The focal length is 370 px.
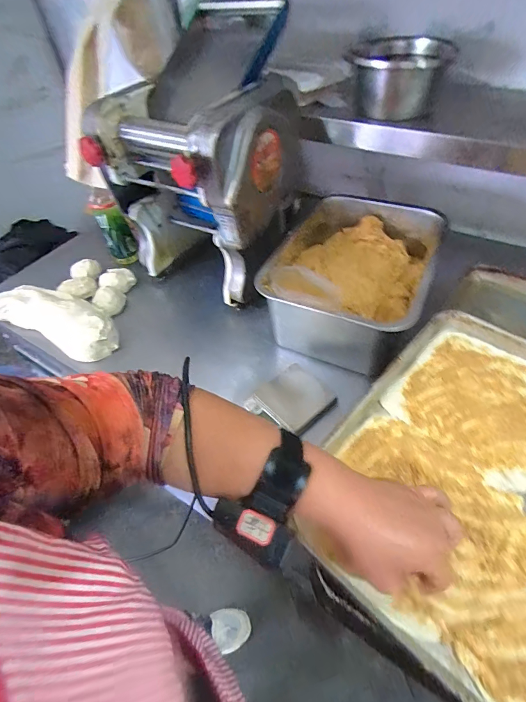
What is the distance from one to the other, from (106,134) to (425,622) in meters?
0.828

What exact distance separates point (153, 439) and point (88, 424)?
60 millimetres

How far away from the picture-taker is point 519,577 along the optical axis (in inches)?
13.97

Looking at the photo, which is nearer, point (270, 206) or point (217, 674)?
point (217, 674)

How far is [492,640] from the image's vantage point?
0.327m

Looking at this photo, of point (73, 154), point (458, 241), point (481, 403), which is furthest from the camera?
point (458, 241)

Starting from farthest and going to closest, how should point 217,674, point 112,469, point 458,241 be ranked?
point 458,241 > point 217,674 > point 112,469

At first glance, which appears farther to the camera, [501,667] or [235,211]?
[235,211]

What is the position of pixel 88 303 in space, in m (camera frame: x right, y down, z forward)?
(-0.378, -0.103, 0.801)

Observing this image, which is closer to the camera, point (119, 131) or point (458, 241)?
point (119, 131)

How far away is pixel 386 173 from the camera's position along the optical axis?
0.988 metres

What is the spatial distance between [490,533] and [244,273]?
56.6 centimetres

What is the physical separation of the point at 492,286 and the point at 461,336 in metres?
0.175

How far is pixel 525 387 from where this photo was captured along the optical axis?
1.605 feet

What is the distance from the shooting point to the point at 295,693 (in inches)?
39.51

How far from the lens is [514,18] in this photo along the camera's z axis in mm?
673

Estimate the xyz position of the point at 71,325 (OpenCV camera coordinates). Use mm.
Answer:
(-387, -52, 747)

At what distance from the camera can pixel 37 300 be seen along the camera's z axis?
786 millimetres

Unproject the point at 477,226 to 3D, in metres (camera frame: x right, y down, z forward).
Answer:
(0.529, -0.308, 0.914)

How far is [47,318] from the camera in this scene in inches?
30.27

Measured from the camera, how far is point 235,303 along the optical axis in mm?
785

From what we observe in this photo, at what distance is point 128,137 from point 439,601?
0.784 meters

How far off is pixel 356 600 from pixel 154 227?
29.52 inches
